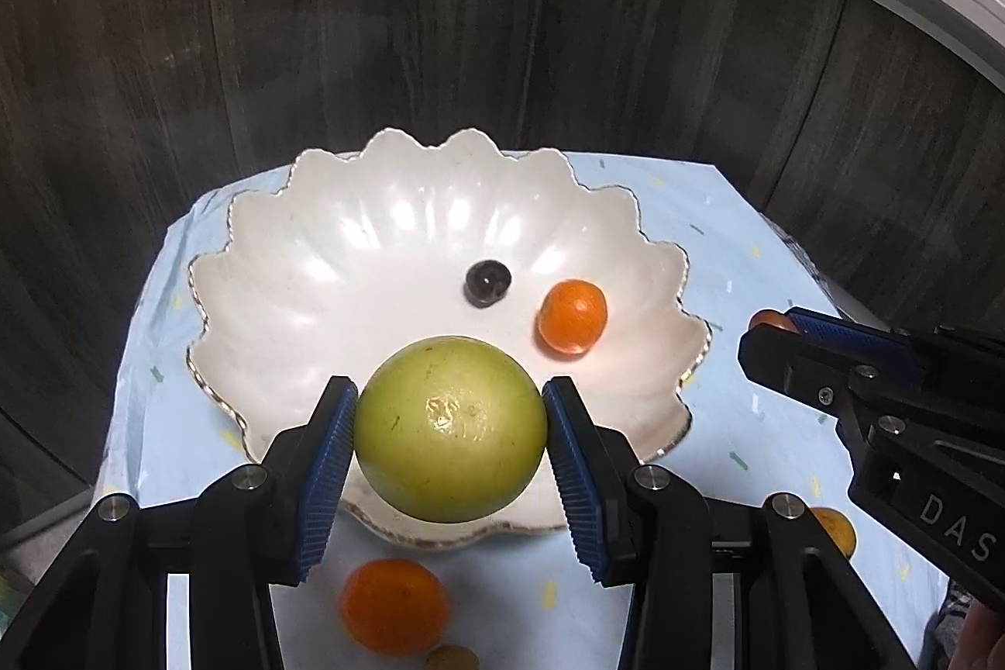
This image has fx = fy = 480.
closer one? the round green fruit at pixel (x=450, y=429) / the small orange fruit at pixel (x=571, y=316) round green fruit
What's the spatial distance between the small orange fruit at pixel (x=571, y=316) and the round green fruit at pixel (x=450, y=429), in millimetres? 184
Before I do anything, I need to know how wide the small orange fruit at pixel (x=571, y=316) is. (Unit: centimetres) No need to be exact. 4
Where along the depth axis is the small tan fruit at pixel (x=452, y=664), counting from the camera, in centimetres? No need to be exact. 15
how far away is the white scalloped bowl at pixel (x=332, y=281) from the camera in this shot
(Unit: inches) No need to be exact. 12
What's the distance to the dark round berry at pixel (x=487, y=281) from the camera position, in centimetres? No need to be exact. 30
